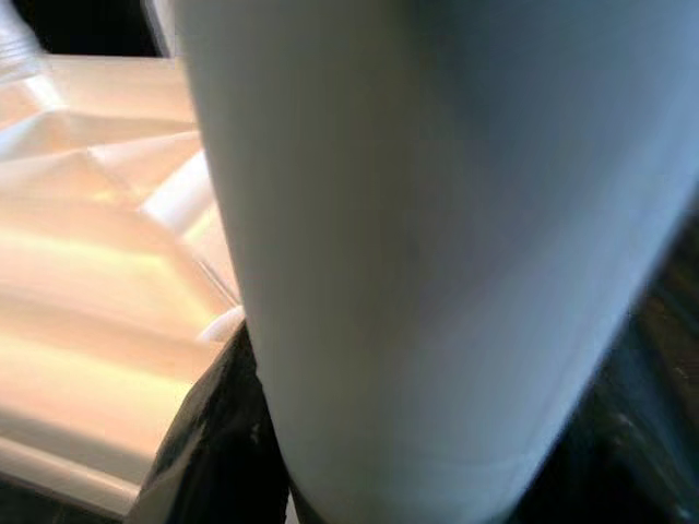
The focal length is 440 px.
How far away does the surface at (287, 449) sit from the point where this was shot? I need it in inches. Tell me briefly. The estimated depth of the surface at (287, 449) from the camera is 2.5 in.
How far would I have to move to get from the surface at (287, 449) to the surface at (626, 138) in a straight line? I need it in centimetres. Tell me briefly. The distance separating the surface at (287, 449) and the surface at (626, 138) is roughly 5.9 cm.
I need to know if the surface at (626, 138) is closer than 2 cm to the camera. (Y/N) N
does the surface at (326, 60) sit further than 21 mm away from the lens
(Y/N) Y
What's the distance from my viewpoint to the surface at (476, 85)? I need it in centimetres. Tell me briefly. Looking through the camera, the surface at (476, 85) is about 4.3 cm away.
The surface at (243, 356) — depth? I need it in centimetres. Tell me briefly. Looking through the camera, the surface at (243, 356) is about 6.8 cm away.
